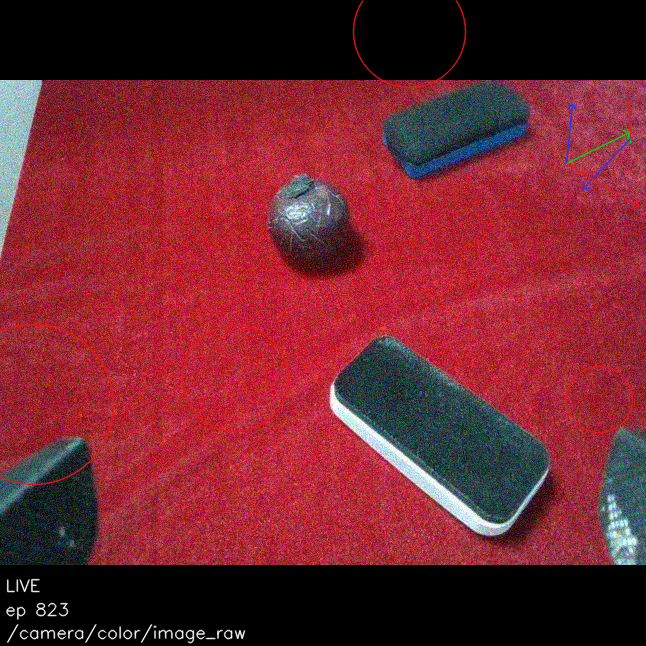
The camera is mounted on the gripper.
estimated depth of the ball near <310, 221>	408 mm
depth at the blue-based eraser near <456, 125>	491 mm
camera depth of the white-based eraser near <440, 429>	331 mm
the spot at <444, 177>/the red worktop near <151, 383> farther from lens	the spot at <444, 177>
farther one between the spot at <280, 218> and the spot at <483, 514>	the spot at <280, 218>
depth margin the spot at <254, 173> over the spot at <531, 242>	88 mm
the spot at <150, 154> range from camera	570 mm
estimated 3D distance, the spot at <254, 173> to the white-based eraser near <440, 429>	338 mm
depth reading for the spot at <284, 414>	371 mm
